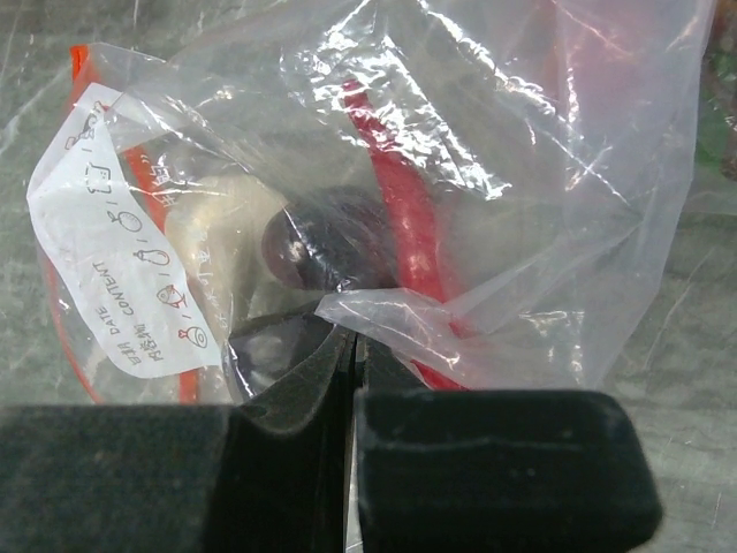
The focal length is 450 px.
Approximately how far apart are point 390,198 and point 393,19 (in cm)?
8.4

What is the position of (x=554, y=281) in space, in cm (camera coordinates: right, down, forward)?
(6.9, 0.3, 17.6)

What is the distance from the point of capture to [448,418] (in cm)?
3.7

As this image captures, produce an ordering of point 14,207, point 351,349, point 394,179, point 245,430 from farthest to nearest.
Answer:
1. point 14,207
2. point 394,179
3. point 351,349
4. point 245,430

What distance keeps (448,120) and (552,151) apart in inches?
1.82

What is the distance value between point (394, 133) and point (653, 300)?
4.91 inches

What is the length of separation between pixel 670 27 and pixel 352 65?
12.9 centimetres

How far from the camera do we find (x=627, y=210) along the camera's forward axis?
0.547ft

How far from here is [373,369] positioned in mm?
100

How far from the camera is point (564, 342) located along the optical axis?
0.578 feet

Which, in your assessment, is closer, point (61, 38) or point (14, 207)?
point (61, 38)

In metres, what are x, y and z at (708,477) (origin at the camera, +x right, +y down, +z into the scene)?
(0.118, 0.072, 0.159)

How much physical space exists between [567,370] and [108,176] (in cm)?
18.6

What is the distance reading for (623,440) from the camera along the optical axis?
0.04m

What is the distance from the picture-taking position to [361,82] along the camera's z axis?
212 mm

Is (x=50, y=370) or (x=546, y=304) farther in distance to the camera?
(x=50, y=370)

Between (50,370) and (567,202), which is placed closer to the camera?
(567,202)

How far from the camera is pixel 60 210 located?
16.5 cm

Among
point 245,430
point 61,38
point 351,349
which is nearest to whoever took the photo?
point 245,430

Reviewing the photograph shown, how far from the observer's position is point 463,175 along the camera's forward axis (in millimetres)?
192

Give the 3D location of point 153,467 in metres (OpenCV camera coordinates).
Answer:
(-0.016, 0.014, 0.032)

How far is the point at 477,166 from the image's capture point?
0.19 metres

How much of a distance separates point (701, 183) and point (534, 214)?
0.187 ft
